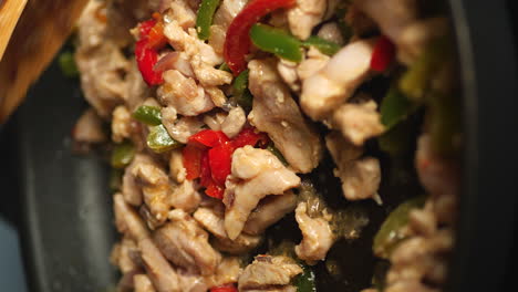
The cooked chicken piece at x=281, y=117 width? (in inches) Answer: 0.7 in
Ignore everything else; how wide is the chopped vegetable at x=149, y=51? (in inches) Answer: 0.6 in
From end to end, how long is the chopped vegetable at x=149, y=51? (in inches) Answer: 1.2 in
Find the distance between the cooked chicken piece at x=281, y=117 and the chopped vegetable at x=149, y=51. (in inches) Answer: 3.3 in
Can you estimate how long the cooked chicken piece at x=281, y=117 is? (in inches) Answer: 2.1 in
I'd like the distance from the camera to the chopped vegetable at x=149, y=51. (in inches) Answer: 19.2 in
